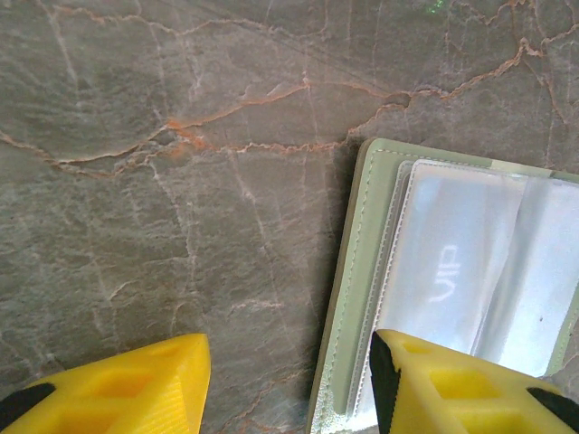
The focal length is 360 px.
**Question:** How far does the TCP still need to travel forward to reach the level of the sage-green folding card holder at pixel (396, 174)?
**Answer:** The sage-green folding card holder at pixel (396, 174): 0.032 m.

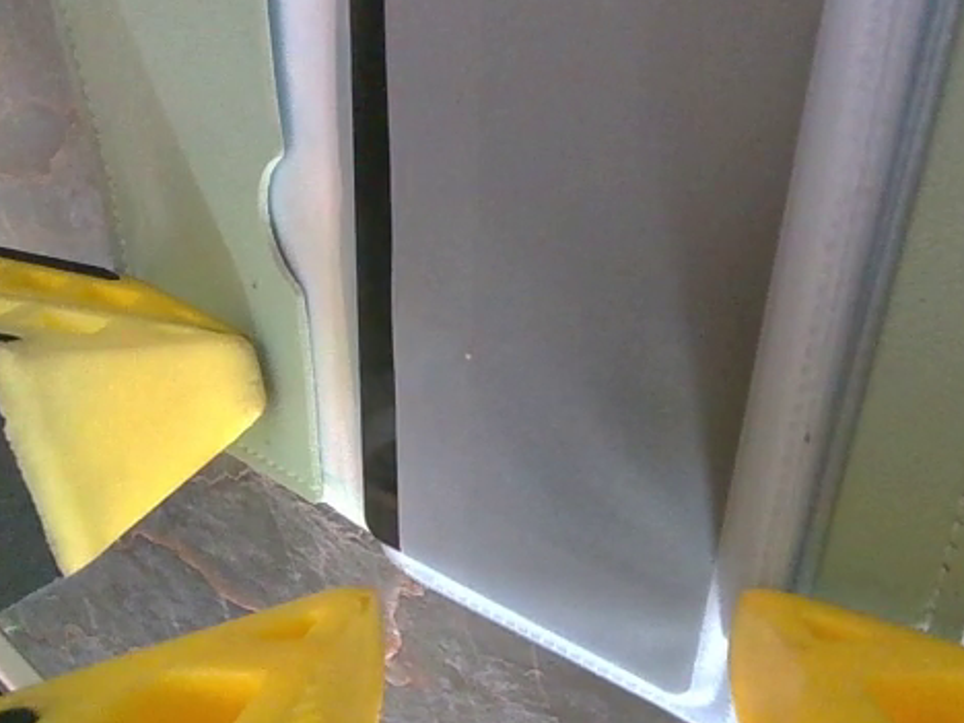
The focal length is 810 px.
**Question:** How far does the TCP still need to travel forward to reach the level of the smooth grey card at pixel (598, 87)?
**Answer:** The smooth grey card at pixel (598, 87): 0.014 m.

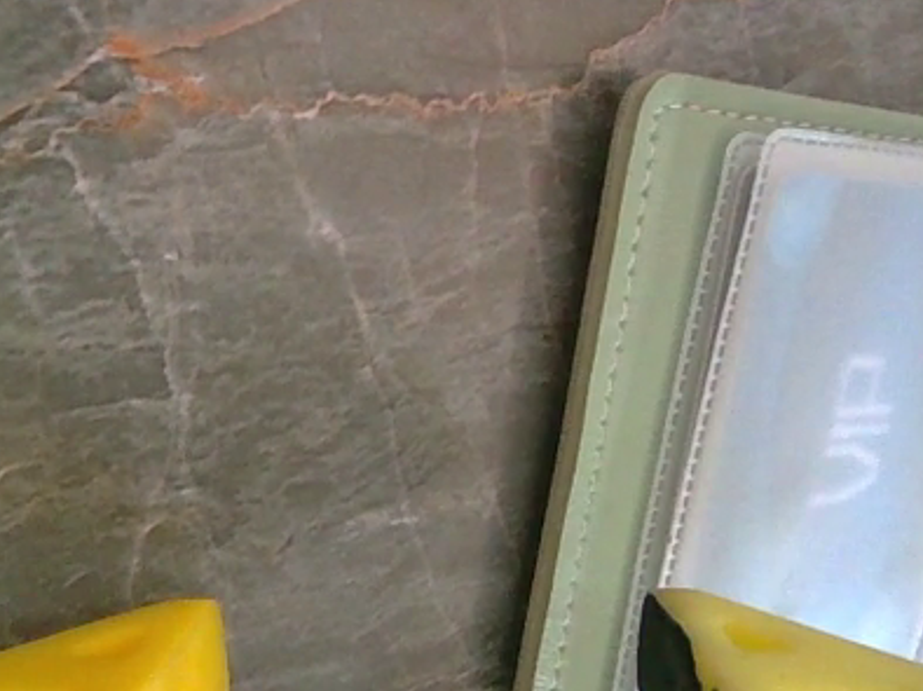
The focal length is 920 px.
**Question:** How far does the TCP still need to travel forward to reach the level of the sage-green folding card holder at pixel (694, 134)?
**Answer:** The sage-green folding card holder at pixel (694, 134): 0.029 m.

